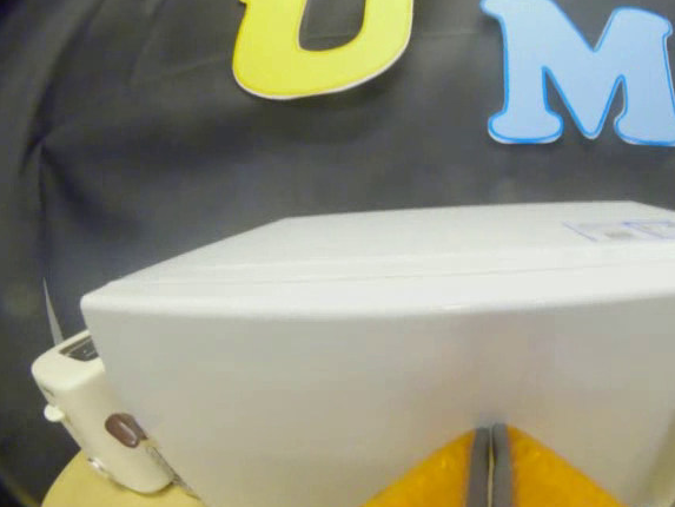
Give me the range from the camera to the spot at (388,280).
14.8cm
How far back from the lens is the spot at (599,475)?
12.0cm
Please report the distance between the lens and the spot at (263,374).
14.6cm
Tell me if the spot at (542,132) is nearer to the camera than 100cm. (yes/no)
yes
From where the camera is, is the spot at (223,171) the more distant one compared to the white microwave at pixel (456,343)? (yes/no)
yes
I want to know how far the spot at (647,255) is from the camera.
12.6cm
